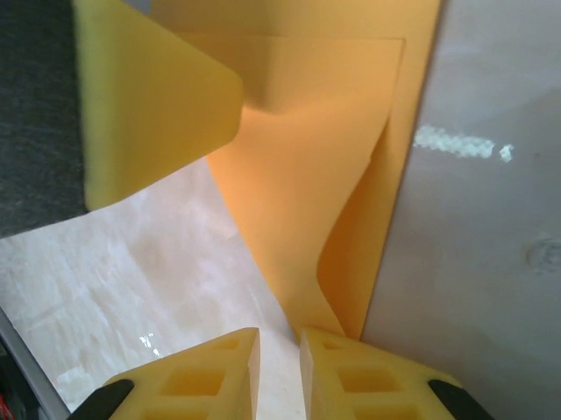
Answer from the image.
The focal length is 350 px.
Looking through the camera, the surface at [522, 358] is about 62 millimeters away.
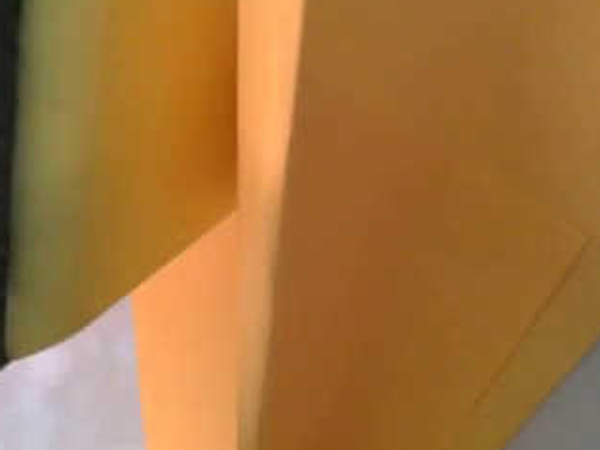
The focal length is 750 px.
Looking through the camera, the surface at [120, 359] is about 115 millimeters away.
